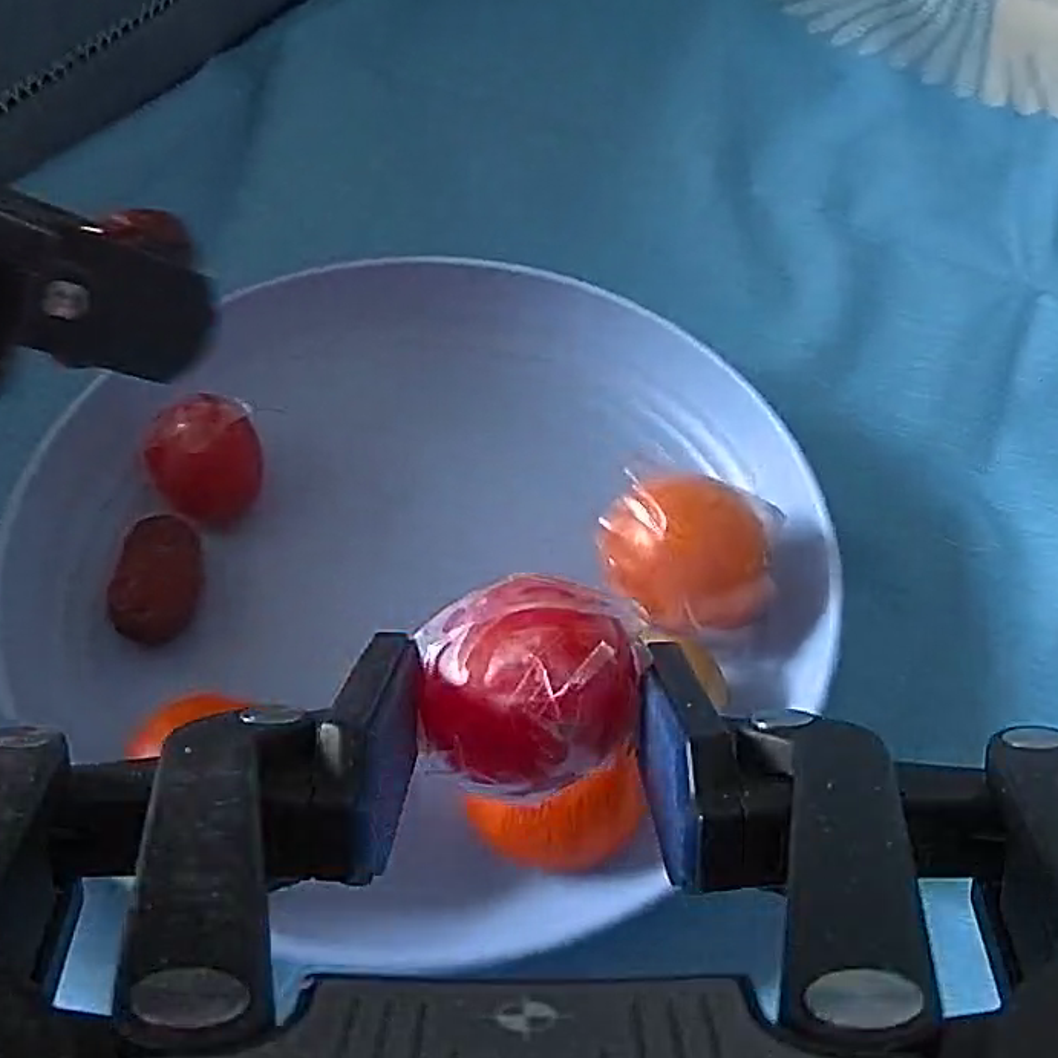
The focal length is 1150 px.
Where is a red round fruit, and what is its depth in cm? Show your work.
Pixel: (204, 460)
Endpoints: (154, 485), (260, 437)
Size in pixels = √((260 − 154)² + (485 − 437)²) = 116 px
Actual size ≈ 3.0 cm
Depth = focal length × actual size / size in pixels = 1150 × 3.0 / 116 = 29.7 cm
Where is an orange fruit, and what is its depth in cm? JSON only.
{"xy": [579, 827], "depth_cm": 21.6}
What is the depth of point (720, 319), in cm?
35.2
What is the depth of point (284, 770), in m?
0.097
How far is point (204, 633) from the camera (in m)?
0.264
